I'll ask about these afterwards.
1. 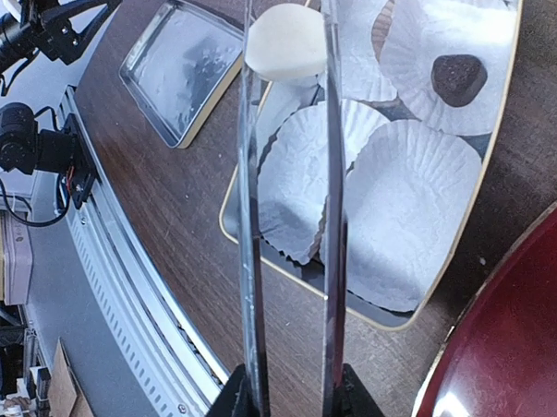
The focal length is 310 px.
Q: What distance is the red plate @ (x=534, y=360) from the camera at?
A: About 112 mm.
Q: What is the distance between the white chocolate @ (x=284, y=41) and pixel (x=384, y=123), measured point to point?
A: About 93 mm.
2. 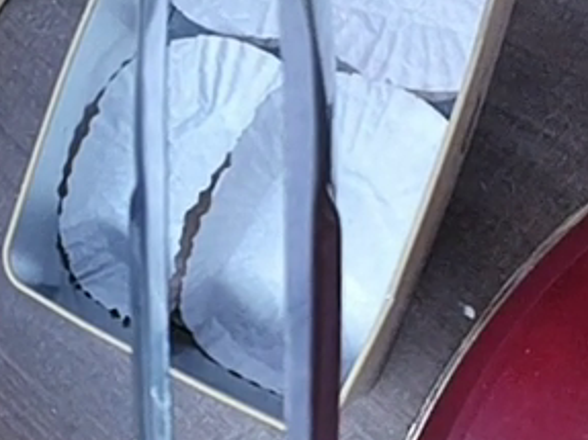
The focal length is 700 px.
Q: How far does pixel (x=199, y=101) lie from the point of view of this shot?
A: About 229 mm.
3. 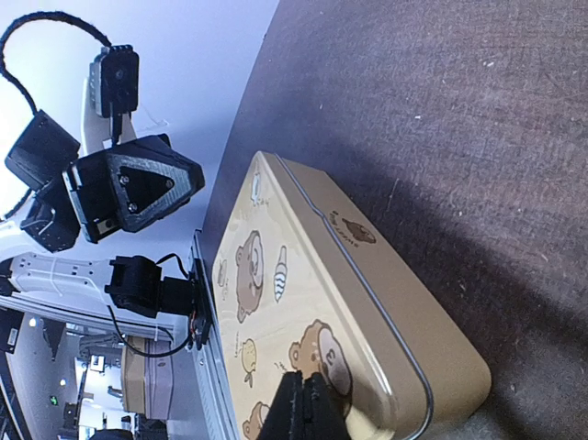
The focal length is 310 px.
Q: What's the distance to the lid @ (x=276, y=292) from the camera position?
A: About 139 mm.
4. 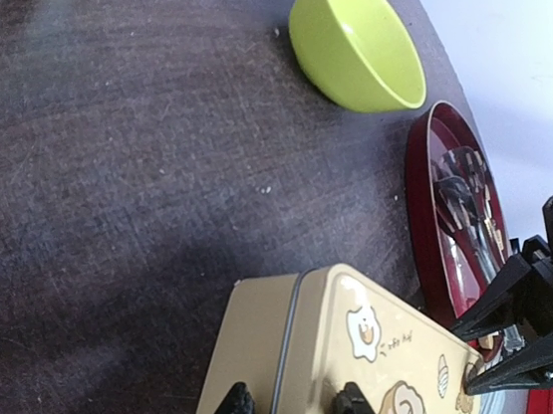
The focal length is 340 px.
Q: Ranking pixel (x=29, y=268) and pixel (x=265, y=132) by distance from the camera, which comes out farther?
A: Pixel (x=265, y=132).
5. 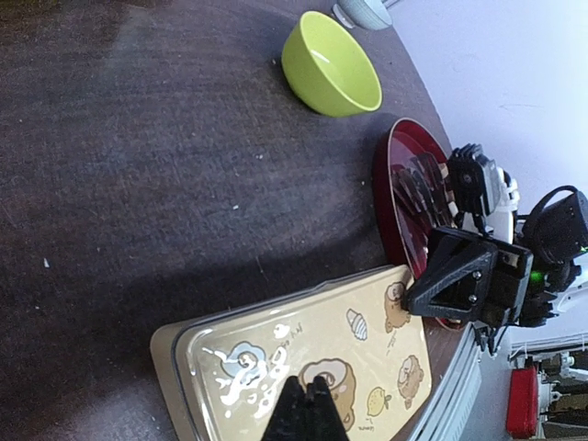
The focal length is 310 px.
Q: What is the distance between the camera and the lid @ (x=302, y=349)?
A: About 143 mm.
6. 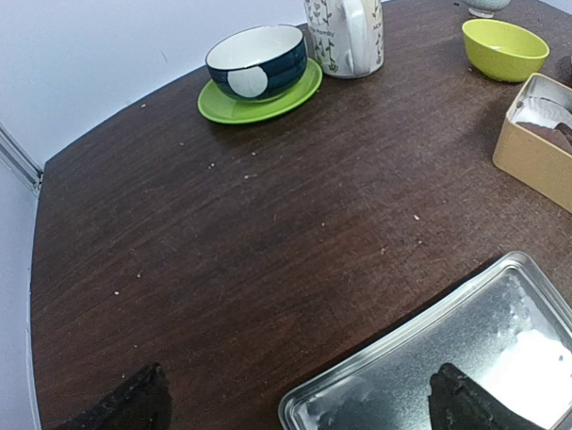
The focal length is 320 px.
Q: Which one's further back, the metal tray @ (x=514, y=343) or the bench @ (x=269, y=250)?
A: The bench.
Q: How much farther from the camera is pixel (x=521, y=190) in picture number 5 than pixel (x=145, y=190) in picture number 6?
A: 296 mm.
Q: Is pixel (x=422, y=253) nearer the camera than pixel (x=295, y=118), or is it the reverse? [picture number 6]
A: Pixel (x=422, y=253).
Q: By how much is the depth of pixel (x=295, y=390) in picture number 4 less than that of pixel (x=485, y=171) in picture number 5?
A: 114 mm.
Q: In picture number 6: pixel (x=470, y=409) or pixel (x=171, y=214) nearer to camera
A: Pixel (x=470, y=409).
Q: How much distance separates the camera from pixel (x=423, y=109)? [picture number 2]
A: About 211 mm.
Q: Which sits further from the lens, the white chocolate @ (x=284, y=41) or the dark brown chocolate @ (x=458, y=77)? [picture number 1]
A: The dark brown chocolate.
